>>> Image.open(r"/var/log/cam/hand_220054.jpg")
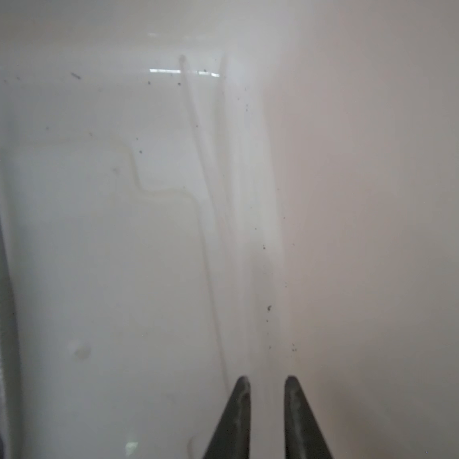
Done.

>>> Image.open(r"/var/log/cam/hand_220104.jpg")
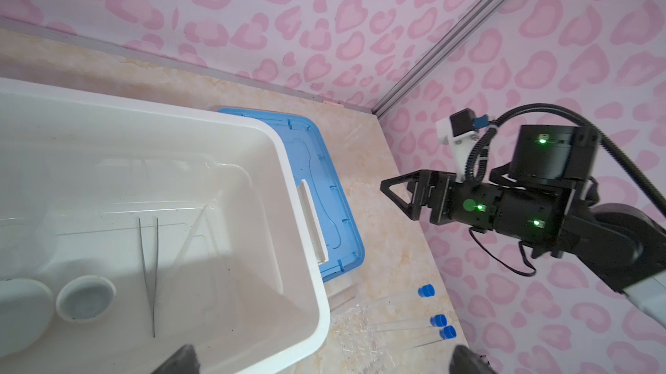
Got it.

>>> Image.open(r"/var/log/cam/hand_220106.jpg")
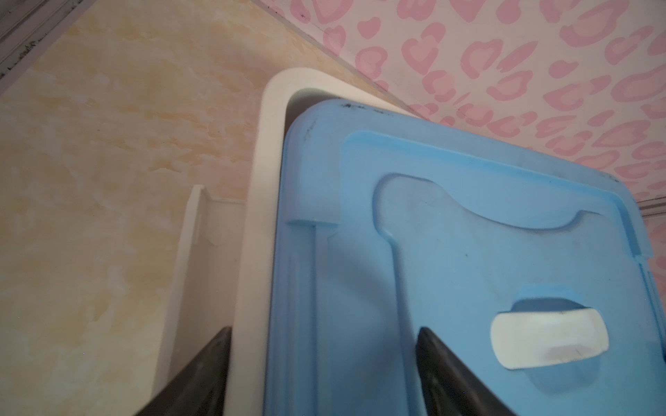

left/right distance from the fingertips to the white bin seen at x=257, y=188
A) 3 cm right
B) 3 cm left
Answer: B
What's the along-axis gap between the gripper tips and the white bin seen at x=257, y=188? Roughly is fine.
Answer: 3 cm
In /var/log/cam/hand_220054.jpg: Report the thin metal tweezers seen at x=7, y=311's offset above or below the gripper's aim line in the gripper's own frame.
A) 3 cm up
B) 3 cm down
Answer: A
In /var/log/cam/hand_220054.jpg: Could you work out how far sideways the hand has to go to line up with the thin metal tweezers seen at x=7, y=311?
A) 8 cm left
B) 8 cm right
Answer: A
